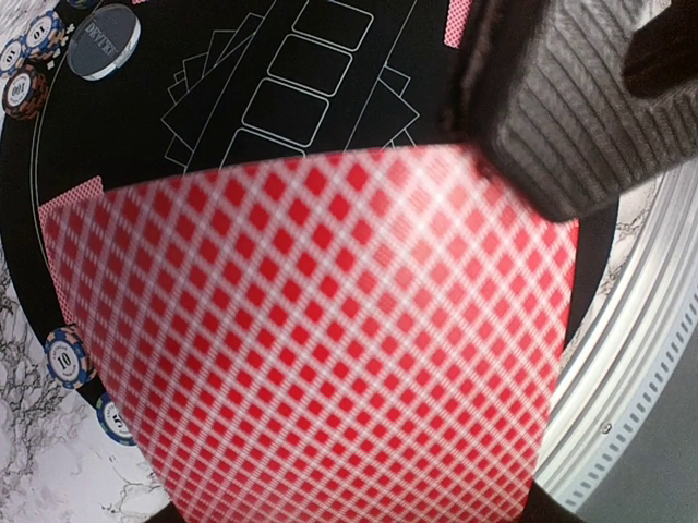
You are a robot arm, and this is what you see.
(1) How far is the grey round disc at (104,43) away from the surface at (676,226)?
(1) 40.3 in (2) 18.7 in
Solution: (2) 18.7 in
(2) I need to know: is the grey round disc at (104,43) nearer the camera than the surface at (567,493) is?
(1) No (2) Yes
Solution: (2) Yes
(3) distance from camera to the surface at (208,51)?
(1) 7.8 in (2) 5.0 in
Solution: (1) 7.8 in
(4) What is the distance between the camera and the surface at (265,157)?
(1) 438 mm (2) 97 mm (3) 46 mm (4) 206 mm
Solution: (4) 206 mm
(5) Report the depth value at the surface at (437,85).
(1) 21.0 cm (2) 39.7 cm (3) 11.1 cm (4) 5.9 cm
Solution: (1) 21.0 cm
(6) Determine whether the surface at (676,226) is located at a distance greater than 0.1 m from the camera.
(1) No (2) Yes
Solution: (2) Yes
